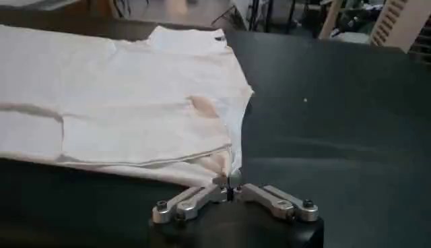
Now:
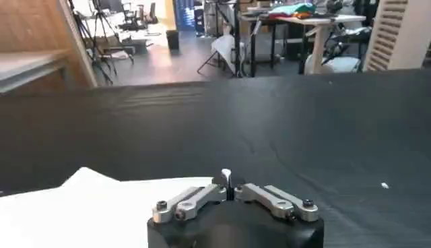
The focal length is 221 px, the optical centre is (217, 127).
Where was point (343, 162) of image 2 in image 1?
[287, 86]
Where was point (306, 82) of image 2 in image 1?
[290, 40]
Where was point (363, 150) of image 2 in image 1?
[303, 82]
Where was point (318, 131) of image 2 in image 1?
[281, 69]
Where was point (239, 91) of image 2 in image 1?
[239, 38]
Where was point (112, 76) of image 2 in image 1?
[126, 14]
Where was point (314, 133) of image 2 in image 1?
[278, 70]
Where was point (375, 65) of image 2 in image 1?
[374, 43]
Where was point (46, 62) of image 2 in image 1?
out of view
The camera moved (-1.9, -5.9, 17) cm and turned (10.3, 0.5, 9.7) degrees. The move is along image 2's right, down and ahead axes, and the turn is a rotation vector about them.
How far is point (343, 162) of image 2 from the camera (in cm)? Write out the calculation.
Same point in image 1: (287, 86)
Lens distortion: small
Corrected for the turn = (287, 86) rotated by (-10.3, -0.5, -9.7) degrees = (279, 115)
Shift in x = 279 − 343 = -64 px
Pixels from centre = 279 − 217 = 62 px
Depth = (focal length × move right − pixels from centre × move ahead) ÷ shift = (221 × (-1.9) − 62 × 17) ÷ (-64) = (-419.9 − 1054) ÷ (-64) = -1473.9 ÷ (-64) = 23.0 cm
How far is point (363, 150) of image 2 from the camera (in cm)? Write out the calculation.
Same point in image 1: (303, 82)
Lens distortion: small
Corrected for the turn = (303, 82) rotated by (-10.3, -0.5, -9.7) degrees = (293, 109)
Shift in x = 293 − 363 = -70 px
Pixels from centre = 293 − 217 = 76 px
Depth = (focal length × move right − pixels from centre × move ahead) ÷ shift = (221 × (-1.9) − 76 × 17) ÷ (-70) = (-419.9 − 1292) ÷ (-70) = -1711.9 ÷ (-70) = 24.5 cm
